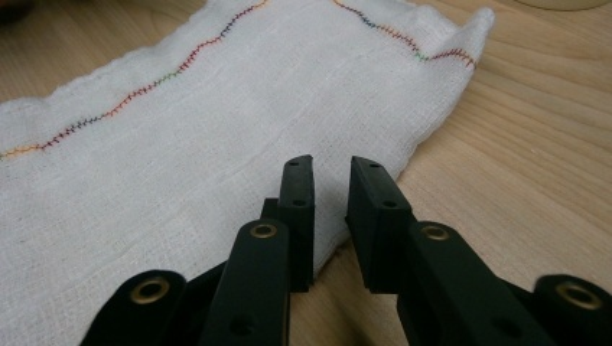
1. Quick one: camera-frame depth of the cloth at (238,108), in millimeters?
Around 140 millimeters.
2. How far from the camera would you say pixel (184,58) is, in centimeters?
Close to 15.6 centimeters.
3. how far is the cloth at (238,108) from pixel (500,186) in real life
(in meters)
Best guess: 0.109 meters.
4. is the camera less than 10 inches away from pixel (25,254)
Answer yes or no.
Yes
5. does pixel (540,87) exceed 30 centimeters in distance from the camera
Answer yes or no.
No
